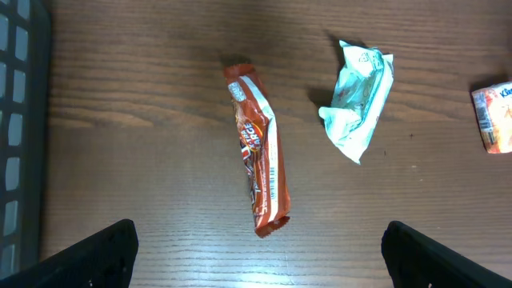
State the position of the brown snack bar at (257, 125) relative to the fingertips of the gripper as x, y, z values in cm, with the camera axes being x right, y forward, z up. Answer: [0.0, 16.0, 5.3]
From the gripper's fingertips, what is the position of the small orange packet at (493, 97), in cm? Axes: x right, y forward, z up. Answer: [26.7, 19.6, 8.7]
